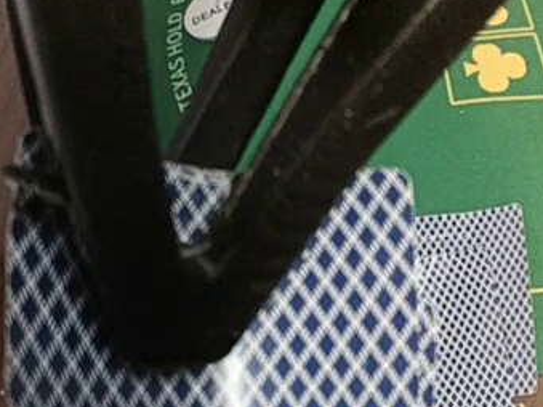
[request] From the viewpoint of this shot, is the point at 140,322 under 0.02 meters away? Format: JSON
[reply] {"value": false}
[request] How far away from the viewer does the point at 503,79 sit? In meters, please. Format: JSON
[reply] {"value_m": 0.263}
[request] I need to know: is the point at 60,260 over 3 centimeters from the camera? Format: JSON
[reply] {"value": true}
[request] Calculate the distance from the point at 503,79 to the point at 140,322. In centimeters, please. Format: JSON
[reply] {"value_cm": 25.8}
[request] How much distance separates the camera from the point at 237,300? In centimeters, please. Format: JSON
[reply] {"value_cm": 6.4}
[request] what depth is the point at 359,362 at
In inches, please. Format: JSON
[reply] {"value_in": 2.7}
